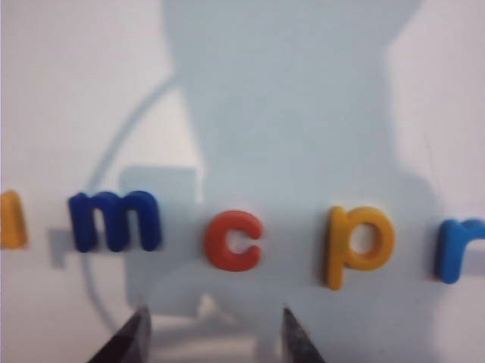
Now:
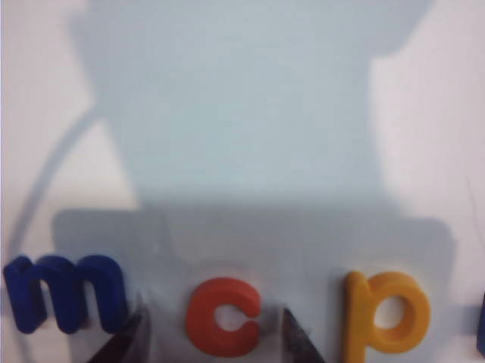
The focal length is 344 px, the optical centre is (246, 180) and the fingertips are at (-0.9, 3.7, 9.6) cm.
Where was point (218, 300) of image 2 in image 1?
[230, 224]
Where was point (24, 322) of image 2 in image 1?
[82, 242]
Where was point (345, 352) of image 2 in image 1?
[327, 269]
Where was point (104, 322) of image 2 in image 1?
[143, 242]
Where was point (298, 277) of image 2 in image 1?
[292, 209]
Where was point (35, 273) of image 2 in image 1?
[93, 202]
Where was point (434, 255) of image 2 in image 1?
[399, 192]
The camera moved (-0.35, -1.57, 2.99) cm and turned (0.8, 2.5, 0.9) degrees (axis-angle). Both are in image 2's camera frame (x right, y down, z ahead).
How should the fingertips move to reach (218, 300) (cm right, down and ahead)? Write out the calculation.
Match in image 1: (230, 224)
Lens distortion: small
Without the rotation = (230, 224) rotated by (-0.8, -2.5, -0.9) degrees = (216, 229)
Shift in y = 229 - 300 = -71 px
Pixels from centre = 229 - 180 = 49 px
Depth = (focal length × move down - pixels from centre × move ahead) / shift = (344 × (-1.57) - 49 × 2.99) / (-71) = (-540.08 - 146.51) / (-71) = -686.59 / (-71) = 9.7 cm
Right of the camera = (x - centre x) × depth / focal length = (218 - 246) × 9.7 / 344 = -0.8 cm
Down from the camera = (y - centre y) × depth / focal length = (300 - 180) × 9.7 / 344 = 3.4 cm
Offset = (right, down, depth) - fingertips = (-0.8, 3.4, 9.7) - (-0.9, 3.7, 9.6) = (0.1, -0.3, 0.1) cm
Would closing now pinch that exact spot? yes
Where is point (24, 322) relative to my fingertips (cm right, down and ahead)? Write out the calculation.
Match in image 1: (82, 242)
Lens distortion: small
Without the rotation = (82, 242) rotated by (-0.8, -2.5, -0.9) degrees = (64, 251)
Shift in y = 251 - 322 = -71 px
Pixels from centre = 251 - 180 = 71 px
Depth = (focal length × move down - pixels from centre × move ahead) / shift = (344 × (-1.57) - 71 × 2.99) / (-71) = (-540.08 - 212.29) / (-71) = -752.37 / (-71) = 10.6 cm
Right of the camera = (x - centre x) × depth / focal length = (24 - 246) × 10.6 / 344 = -6.8 cm
Down from the camera = (y - centre y) × depth / focal length = (322 - 180) × 10.6 / 344 = 4.4 cm
Offset = (right, down, depth) - fingertips = (-6.8, 4.4, 10.6) - (-0.9, 3.7, 9.6) = (-5.9, 0.7, 1.0) cm
Would closing now pinch that exact spot? no
